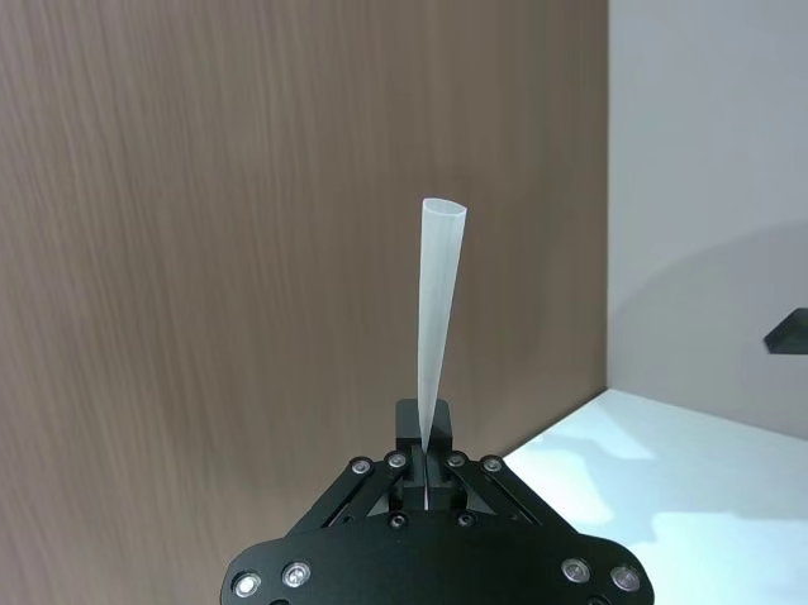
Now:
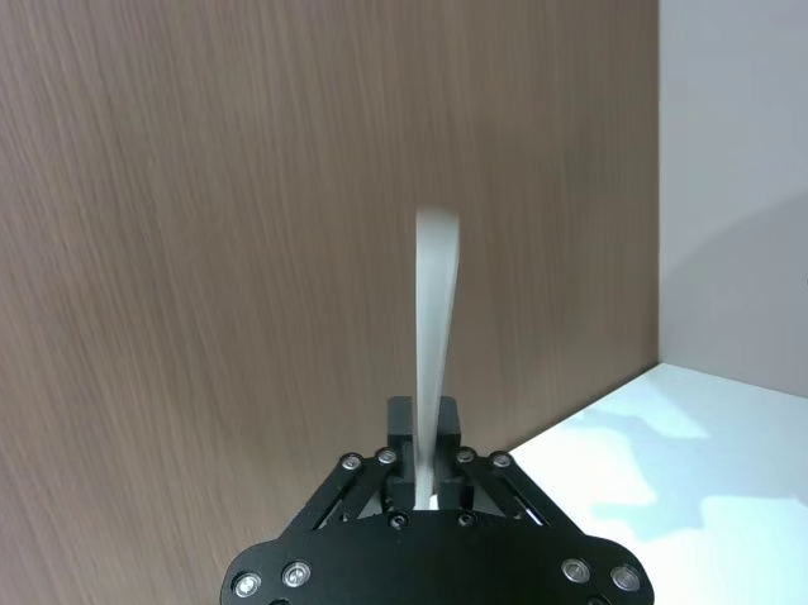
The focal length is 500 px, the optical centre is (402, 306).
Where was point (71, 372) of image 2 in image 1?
[71, 408]
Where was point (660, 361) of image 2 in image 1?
[608, 387]
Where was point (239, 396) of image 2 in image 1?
[233, 428]
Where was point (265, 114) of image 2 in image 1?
[267, 158]
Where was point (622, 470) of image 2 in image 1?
[582, 490]
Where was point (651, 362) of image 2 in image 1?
[600, 388]
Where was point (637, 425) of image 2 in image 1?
[592, 448]
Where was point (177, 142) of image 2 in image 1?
[185, 183]
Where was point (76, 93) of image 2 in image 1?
[92, 135]
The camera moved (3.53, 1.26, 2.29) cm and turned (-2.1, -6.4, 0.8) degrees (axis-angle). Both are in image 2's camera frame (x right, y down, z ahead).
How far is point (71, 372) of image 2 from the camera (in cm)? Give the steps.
In image 1: (71, 408)
Lens distortion: small
With the camera's turn undone = (71, 408) rotated by (2.1, 6.4, -0.8) degrees = (149, 387)
Shift in x = 149 - 71 = 78 px
Pixels from centre = 149 - 402 = -253 px
Depth = (focal length * move right - pixels from centre * move ahead) / shift = (500 * 3.53 - (-253) * 2.29) / 78 = (1765 - (-579.37)) / 78 = 2344.37 / 78 = 30.1 cm
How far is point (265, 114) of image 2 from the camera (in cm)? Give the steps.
In image 1: (267, 158)
Lens distortion: small
With the camera's turn undone = (267, 158) rotated by (2.1, 6.4, -0.8) degrees = (322, 143)
Shift in x = 322 - 265 = 57 px
Pixels from centre = 322 - 402 = -80 px
Depth = (focal length * move right - pixels from centre * move ahead) / shift = (500 * 3.53 - (-80) * 2.29) / 57 = (1765 - (-183.2)) / 57 = 1948.2 / 57 = 34.2 cm
